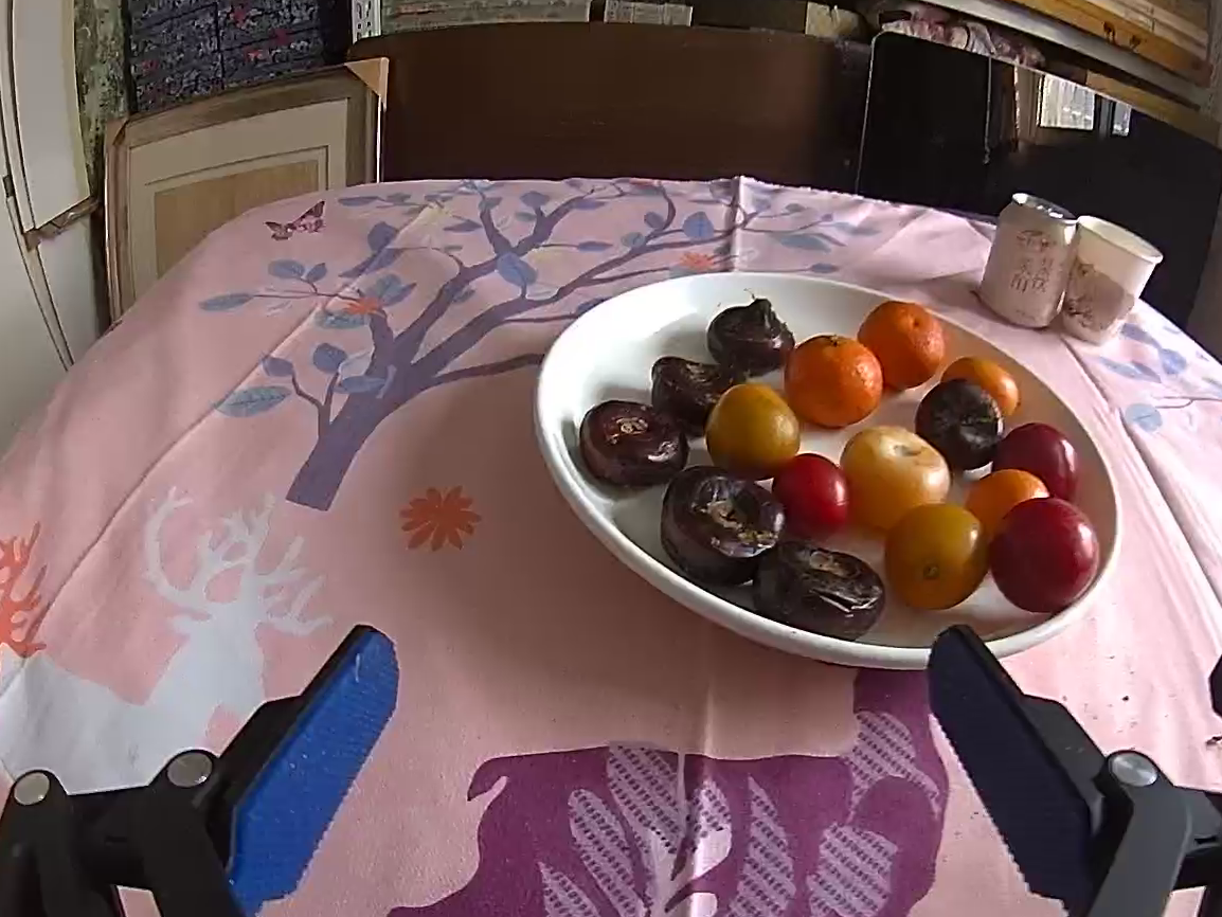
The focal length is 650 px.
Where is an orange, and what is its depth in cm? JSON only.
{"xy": [830, 379], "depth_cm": 27.4}
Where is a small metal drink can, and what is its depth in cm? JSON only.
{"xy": [1030, 259], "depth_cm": 39.5}
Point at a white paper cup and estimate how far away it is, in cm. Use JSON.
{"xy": [1113, 259], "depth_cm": 37.1}
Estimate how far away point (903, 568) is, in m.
0.199
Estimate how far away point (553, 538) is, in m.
0.237
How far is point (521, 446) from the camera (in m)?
0.276
